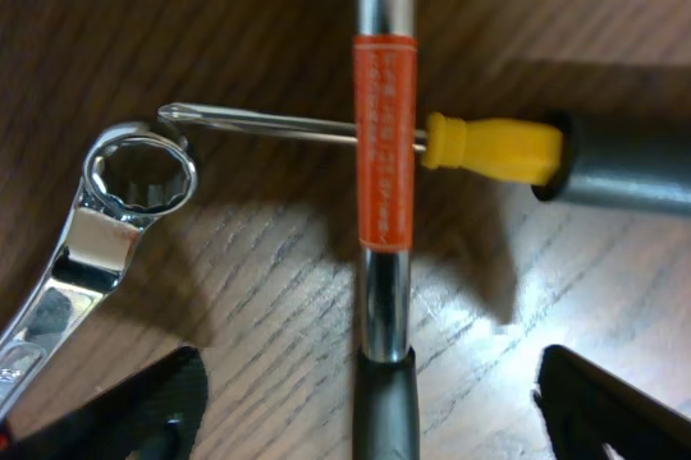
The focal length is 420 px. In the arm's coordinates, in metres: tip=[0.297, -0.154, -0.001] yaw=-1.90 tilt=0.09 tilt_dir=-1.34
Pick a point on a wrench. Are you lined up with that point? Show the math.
Wrench: pixel (140, 176)
Where the gripper would land: (363, 380)
Error right in the image: about -0.044 m
Error up in the image: about 0.046 m
Image right, in the arm's axes = (cos(yaw), sin(yaw)) = (cos(-1.90), sin(-1.90)) = (-0.323, -0.946)
Image up, in the arm's axes = (-sin(yaw), cos(yaw)) = (0.946, -0.323)
Move = error right * image right + error up * image up = -0.044 * (-0.323, -0.946) + 0.046 * (0.946, -0.323) = (0.058, 0.027) m
Target = tip + move = (0.297, -0.154) + (0.058, 0.027) = (0.355, -0.127) m
Length of the move = sqrt(0.058^2 + 0.027^2) = 0.064 m
Lined up (within 0.02 m)? 0.064 >= 0.02, so no
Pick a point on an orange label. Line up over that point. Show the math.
Orange label: pixel (384, 51)
Where the gripper would land: (363, 380)
Error right in the image: about 0.003 m
Error up in the image: about 0.070 m
Image right, in the arm's axes = (cos(yaw), sin(yaw)) = (cos(-1.90), sin(-1.90)) = (-0.323, -0.946)
Image up, in the arm's axes = (-sin(yaw), cos(yaw)) = (0.946, -0.323)
Move = error right * image right + error up * image up = 0.003 * (-0.323, -0.946) + 0.070 * (0.946, -0.323) = (0.065, -0.025) m
Target = tip + move = (0.297, -0.154) + (0.065, -0.025) = (0.362, -0.179) m
Length of the move = sqrt(0.065^2 + (-0.025)^2) = 0.070 m
Lined up already (within 0.02 m)? 0.070 >= 0.02, so no
